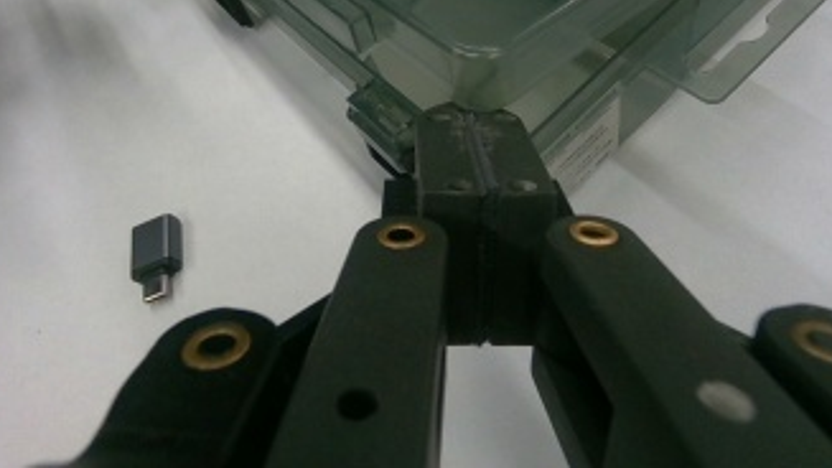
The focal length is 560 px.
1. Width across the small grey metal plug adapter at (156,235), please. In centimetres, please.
1.5 cm
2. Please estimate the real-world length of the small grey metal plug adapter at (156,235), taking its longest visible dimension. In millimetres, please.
25 mm
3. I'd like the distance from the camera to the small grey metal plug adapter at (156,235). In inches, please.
6.7 in
